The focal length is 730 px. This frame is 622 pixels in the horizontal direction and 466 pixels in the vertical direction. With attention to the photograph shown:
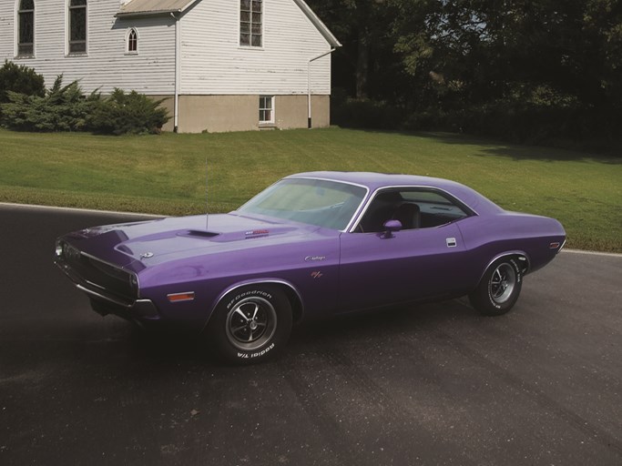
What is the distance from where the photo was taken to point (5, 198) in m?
14.2

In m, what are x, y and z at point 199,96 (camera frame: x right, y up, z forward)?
(-5.08, 6.27, 33.19)

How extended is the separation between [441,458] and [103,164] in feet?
60.3

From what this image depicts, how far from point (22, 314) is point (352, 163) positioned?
663 inches

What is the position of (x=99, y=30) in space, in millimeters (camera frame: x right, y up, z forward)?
(-9859, 9456, 33844)

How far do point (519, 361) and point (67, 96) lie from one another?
28951 mm

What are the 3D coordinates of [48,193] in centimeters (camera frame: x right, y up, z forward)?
(-547, 83, 1513)

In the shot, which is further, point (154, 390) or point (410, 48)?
point (410, 48)

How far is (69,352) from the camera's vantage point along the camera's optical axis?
18.0ft

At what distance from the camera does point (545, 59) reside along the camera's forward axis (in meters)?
34.8

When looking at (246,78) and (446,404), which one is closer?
(446,404)

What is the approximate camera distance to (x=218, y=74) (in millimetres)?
33750

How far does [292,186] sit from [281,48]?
103 ft

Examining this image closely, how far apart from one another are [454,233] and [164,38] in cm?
2804

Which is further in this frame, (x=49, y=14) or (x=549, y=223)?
(x=49, y=14)

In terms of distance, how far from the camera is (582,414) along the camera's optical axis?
4590 millimetres

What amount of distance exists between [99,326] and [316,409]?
2.53 meters

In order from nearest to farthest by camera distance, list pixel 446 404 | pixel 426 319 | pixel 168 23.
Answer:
pixel 446 404
pixel 426 319
pixel 168 23

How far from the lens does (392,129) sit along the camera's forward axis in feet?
149

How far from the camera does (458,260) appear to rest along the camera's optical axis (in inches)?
253

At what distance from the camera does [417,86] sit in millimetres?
50156

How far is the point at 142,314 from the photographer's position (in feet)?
15.9

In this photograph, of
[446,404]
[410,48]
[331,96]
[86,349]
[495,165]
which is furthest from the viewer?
[331,96]
